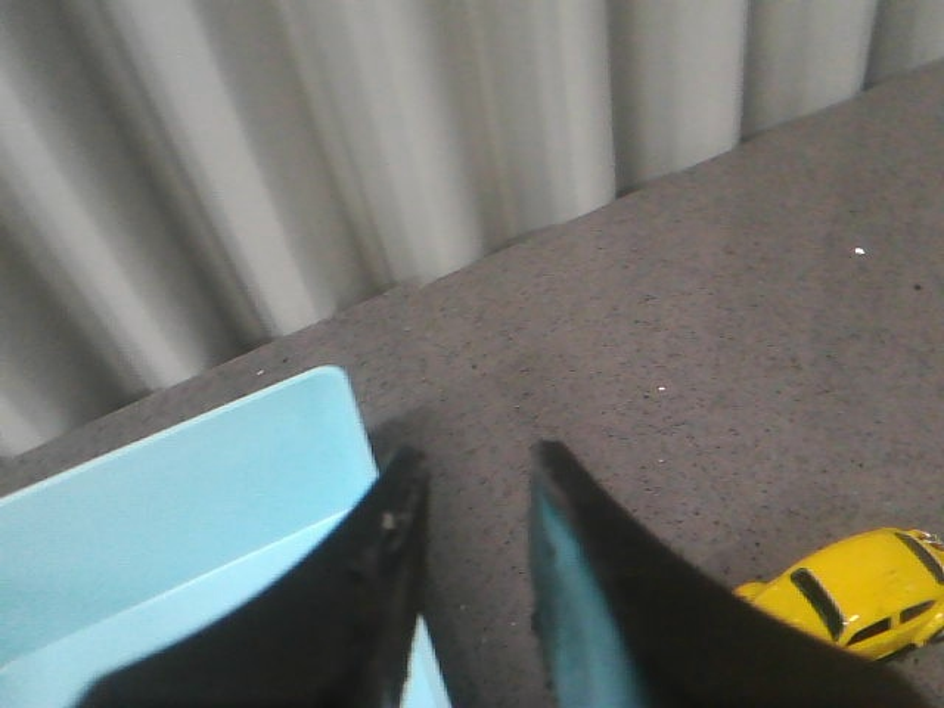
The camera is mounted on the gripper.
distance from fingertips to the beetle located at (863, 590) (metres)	0.248
